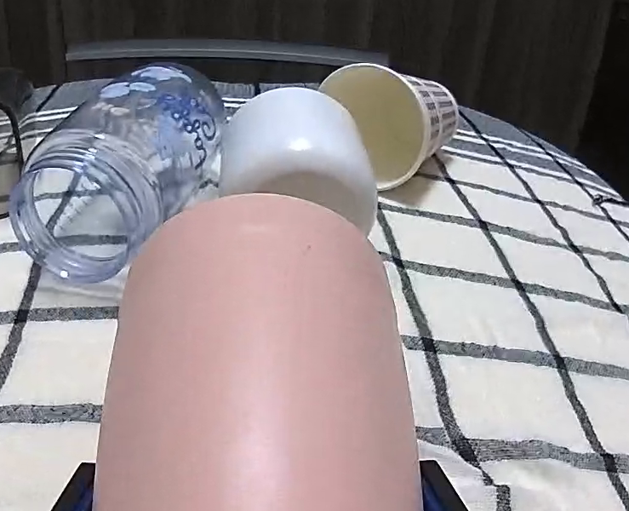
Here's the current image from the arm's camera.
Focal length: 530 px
### Depth-wise, how much farther is the spot at pixel (324,22) than the checked cloth located at (546,364) (cm)? Answer in a sentence.
Taking the checked cloth located at (546,364) as the reference, the spot at pixel (324,22) is farther away by 66.7 cm.

### So how far away from us is the spot at pixel (31,302) in this picture (cm)? Answer in a sentence.
The spot at pixel (31,302) appears at a camera distance of 19.0 cm.

### Looking at this photo, is the paper cup located at (390,120) or the white cup located at (304,155) farther from where the picture was taken? Answer in a sentence.
Between the paper cup located at (390,120) and the white cup located at (304,155), the one lying at greater depth is the paper cup.

### Distance of the white cup located at (304,155) relative to the checked cloth located at (546,364) (cm)? Reply in plain English.
Straight-line distance, the checked cloth located at (546,364) to the white cup located at (304,155): 12.7 cm.

### how far away is the spot at pixel (535,374) from the camera in this shot
(Unit: cm) Answer in a sentence.
Relative to the camera, the spot at pixel (535,374) sits at a depth of 19.1 cm.

### Compute the norm of the vector from the paper cup located at (390,120) to the pink cup located at (258,432). (Unit: cm) Answer in a sentence.
Measured point to point, the paper cup located at (390,120) and the pink cup located at (258,432) are 23.3 cm apart.

### which is nearer, the spot at pixel (347,261) or the pink cup located at (258,432)
Answer in a sentence.
Of the spot at pixel (347,261) and the pink cup located at (258,432), the lower depth value goes to the pink cup located at (258,432).

### What depth does the camera see the spot at pixel (112,404) at (cm)? Answer in a sentence.
The distance between the camera and the spot at pixel (112,404) comes out to 9.5 cm.

